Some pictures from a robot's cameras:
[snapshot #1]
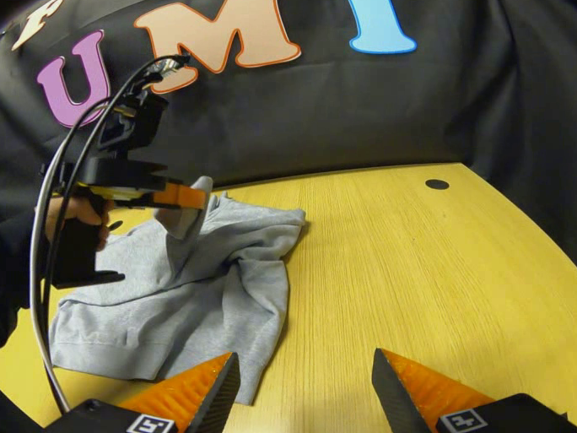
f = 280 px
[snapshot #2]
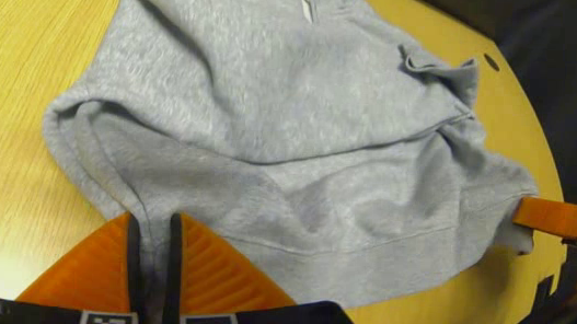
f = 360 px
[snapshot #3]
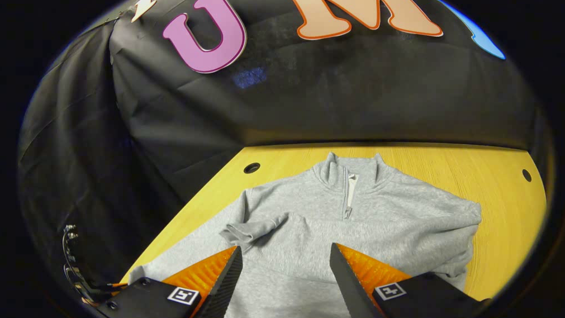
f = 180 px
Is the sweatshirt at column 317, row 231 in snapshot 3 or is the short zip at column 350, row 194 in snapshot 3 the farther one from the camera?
short zip

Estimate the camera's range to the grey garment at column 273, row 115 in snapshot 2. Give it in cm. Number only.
23.6

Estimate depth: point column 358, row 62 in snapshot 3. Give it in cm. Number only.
32.8

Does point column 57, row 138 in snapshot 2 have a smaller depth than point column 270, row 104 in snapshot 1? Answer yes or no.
Yes

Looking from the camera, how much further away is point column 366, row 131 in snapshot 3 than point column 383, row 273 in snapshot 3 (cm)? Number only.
35.5

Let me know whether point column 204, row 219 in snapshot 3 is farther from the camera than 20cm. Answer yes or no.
Yes

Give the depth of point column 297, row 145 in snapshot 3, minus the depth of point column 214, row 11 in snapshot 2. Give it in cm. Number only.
35.3

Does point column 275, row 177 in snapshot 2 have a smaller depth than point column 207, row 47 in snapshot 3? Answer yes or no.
Yes

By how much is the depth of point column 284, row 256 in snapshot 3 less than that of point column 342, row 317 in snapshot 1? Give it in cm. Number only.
4.7

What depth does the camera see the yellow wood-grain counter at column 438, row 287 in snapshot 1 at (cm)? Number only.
29.2

